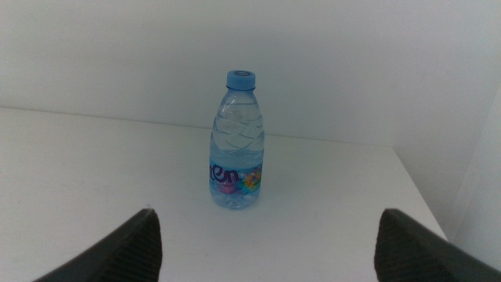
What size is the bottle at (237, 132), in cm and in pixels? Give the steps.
True size ~ 16.6 cm
Opposite edges: (234, 208), (240, 71)
Apparent size = sqrt((240 - 234)**2 + (208 - 71)**2) = 137 px
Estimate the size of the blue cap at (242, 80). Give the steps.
True size ~ 3.1 cm
Opposite edges: (227, 79), (255, 81)
Apparent size = sqrt((255 - 227)**2 + (81 - 79)**2) = 28 px
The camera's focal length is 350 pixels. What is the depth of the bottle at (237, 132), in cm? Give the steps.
Depth = focal length * true size / apparent size = 350 * 16.6 / 137 = 42.4 cm
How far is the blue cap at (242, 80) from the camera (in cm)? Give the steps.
Depth = focal length * true size / apparent size = 350 * 3.1 / 28 = 38.8 cm
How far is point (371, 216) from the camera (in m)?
0.466
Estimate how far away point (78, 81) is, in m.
0.659
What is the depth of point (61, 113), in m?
0.683
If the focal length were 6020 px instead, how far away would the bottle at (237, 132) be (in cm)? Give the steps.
Depth = focal length * true size / apparent size = 6020 * 16.6 / 137 = 729.4 cm
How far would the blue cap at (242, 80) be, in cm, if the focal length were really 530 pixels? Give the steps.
Depth = focal length * true size / apparent size = 530 * 3.1 / 28 = 58.7 cm
